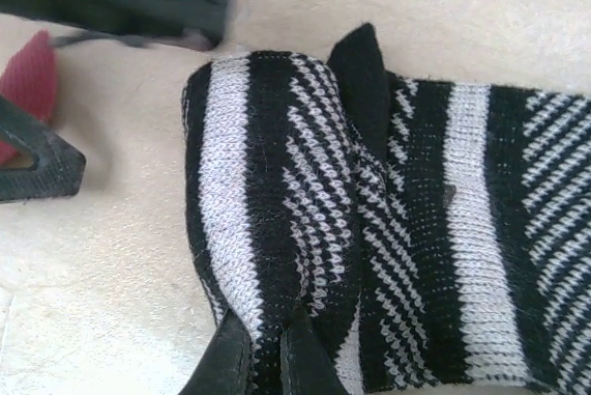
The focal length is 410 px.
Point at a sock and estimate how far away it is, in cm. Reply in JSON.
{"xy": [419, 209], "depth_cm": 11.1}
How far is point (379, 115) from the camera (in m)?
0.118
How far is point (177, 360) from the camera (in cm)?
12.0
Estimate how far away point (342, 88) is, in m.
0.123
